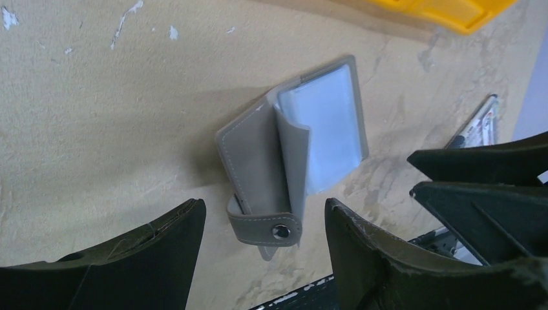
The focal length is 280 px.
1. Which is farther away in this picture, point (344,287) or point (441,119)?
point (441,119)
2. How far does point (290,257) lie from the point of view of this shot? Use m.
approx. 0.271 m
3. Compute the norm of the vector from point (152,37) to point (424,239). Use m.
approx. 0.446 m
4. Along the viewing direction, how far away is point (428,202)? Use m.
approx. 0.187 m
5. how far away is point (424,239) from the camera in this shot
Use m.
approx. 0.426 m
